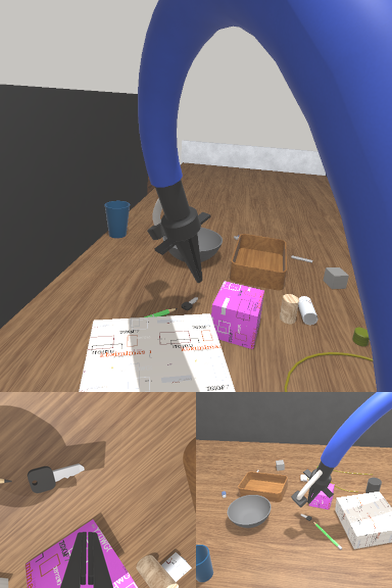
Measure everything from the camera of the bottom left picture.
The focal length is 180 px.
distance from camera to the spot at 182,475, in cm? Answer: about 19.6 cm
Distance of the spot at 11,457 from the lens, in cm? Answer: about 11.8 cm
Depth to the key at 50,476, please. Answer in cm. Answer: about 13.2 cm
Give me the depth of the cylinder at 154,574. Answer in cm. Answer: about 21.7 cm
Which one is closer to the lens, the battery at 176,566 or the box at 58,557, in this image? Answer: the box
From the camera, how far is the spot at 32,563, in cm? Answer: about 16.0 cm
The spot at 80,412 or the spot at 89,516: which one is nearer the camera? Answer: the spot at 80,412
